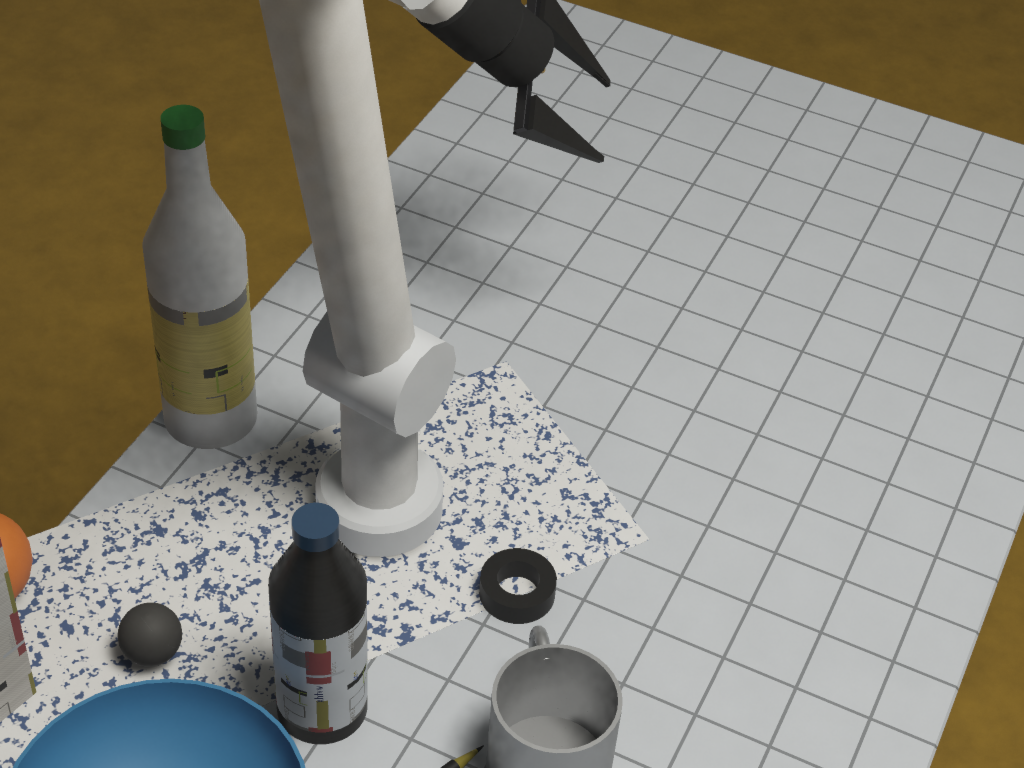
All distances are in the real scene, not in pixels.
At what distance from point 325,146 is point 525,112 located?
1.008 feet

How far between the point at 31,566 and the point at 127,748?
6.70 inches

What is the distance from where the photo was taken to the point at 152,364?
7.848ft

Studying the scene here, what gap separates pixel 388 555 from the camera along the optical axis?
1.346 meters

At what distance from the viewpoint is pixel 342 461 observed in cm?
133.3

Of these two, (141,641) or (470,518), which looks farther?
(470,518)

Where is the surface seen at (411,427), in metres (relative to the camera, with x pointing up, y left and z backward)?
(-0.031, 0.072, -1.263)

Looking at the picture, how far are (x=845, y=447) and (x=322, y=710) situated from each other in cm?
51.1

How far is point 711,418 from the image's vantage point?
1475mm

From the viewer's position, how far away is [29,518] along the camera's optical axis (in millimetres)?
2190

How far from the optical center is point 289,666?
3.849 ft

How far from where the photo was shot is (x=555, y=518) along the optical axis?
1.388 m

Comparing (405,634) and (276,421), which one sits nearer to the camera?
(405,634)

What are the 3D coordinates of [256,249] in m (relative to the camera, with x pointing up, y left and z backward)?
(0.196, 0.373, -2.570)

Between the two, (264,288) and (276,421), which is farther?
(264,288)

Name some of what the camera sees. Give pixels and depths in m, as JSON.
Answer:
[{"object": "mug", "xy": [553, 709], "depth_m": 1.246}, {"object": "ball", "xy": [149, 634], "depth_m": 1.238}]

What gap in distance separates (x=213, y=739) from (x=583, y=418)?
430mm

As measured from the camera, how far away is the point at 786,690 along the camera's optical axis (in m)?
1.283
